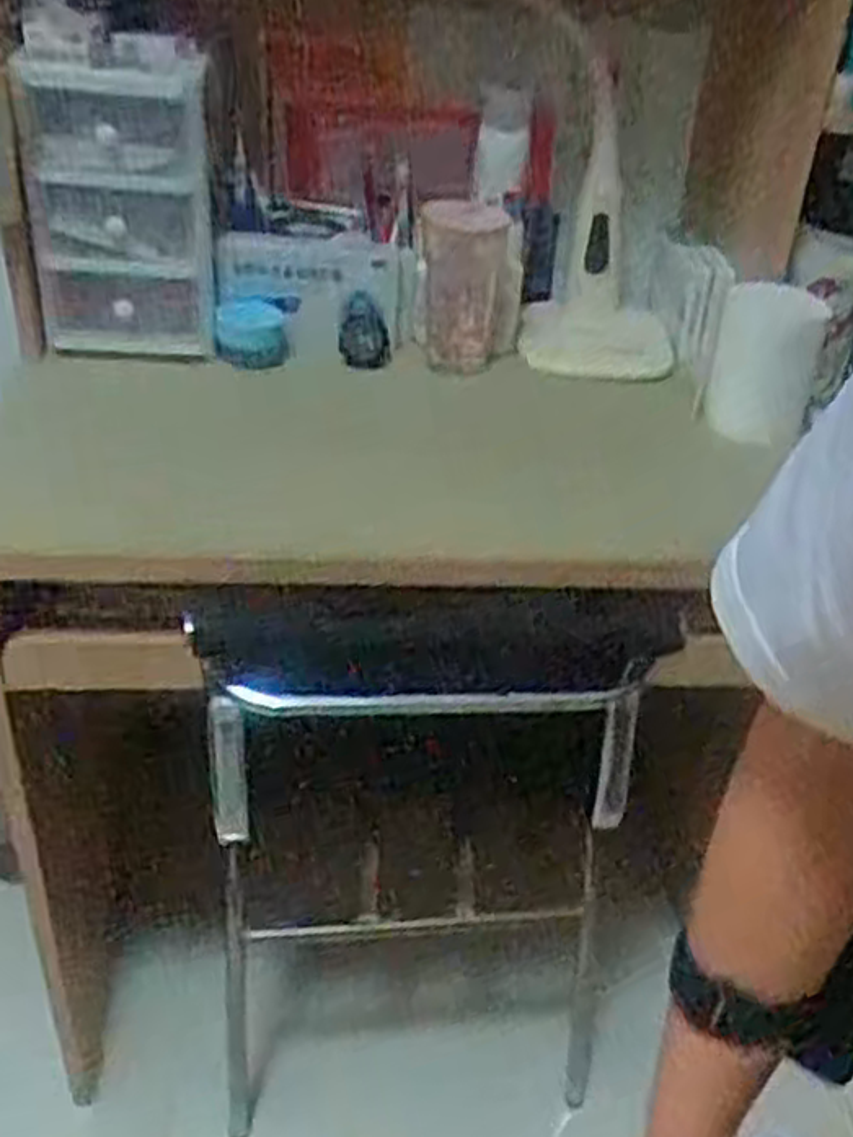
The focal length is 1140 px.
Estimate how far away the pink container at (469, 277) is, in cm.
114.9
